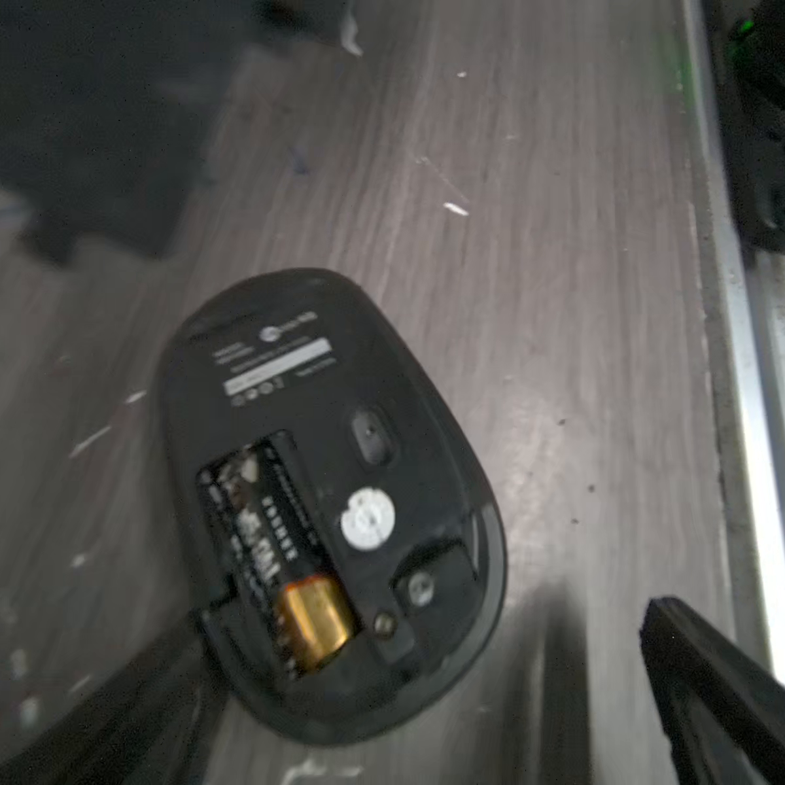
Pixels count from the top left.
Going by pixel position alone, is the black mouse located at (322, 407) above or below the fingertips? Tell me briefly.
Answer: In the camera image, the black mouse located at (322, 407) is above the fingertips.
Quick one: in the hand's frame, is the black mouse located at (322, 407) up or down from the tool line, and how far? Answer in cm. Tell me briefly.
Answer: Go 4.1 cm up.
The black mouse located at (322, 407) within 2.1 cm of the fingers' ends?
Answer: no
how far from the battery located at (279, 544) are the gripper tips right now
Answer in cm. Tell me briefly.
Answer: I'd put it at 3.7 cm.
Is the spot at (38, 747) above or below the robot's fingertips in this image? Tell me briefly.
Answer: In the image, the spot at (38, 747) is below the robot's fingertips.
